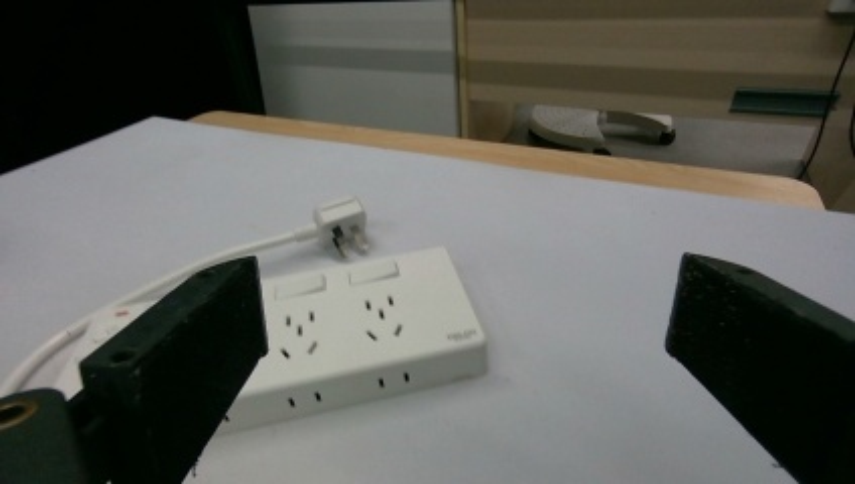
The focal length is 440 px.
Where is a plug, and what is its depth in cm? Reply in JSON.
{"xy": [339, 216], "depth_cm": 31.1}
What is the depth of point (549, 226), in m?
0.334
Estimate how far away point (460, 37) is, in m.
1.361
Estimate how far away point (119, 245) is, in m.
0.359
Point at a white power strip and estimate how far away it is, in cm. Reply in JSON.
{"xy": [376, 333], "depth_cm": 22.4}
